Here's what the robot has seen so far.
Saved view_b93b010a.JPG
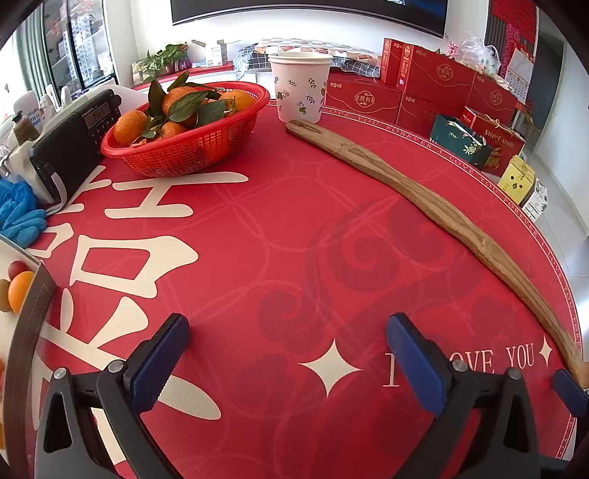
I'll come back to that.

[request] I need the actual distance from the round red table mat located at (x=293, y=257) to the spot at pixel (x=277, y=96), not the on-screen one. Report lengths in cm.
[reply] 19.5cm
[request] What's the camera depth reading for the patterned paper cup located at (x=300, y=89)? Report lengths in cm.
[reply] 20.8cm
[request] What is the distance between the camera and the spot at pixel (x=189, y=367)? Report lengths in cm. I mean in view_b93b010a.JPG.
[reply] 9.4cm
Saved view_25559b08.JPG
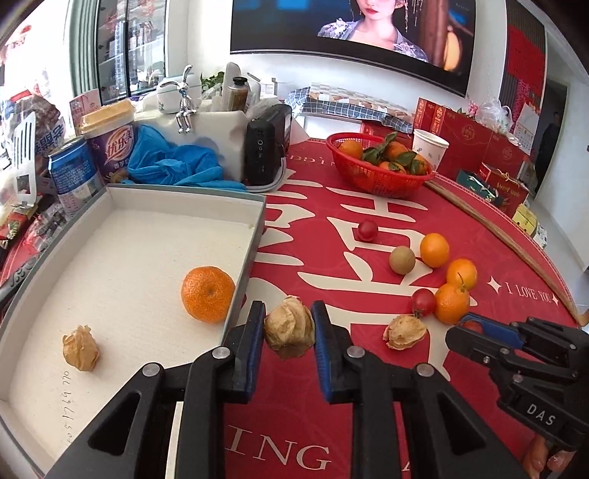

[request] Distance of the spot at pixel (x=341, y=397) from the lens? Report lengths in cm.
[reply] 6.3cm
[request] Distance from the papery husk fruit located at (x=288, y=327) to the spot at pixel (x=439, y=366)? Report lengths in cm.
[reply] 13.1cm
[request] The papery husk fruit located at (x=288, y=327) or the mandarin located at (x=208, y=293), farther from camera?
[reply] the mandarin
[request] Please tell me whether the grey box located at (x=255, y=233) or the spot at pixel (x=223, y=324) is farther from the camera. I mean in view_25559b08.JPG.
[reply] the grey box located at (x=255, y=233)
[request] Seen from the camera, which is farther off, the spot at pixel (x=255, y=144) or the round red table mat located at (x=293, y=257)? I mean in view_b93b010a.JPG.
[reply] the spot at pixel (x=255, y=144)
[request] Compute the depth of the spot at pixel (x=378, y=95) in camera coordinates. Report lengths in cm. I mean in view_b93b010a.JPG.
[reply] 96.8cm
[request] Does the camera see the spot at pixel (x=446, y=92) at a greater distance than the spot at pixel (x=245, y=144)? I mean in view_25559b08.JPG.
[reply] yes
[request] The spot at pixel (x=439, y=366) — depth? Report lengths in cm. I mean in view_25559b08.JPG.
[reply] 13.2cm
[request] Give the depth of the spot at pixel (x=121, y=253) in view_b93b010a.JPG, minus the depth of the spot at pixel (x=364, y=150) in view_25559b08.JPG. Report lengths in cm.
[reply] -18.0cm
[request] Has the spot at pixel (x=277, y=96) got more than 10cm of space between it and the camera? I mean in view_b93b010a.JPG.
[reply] yes
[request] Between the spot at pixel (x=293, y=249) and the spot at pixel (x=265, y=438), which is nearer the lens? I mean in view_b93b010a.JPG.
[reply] the spot at pixel (x=265, y=438)
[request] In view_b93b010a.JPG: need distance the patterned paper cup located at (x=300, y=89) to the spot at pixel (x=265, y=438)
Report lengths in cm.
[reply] 27.9cm
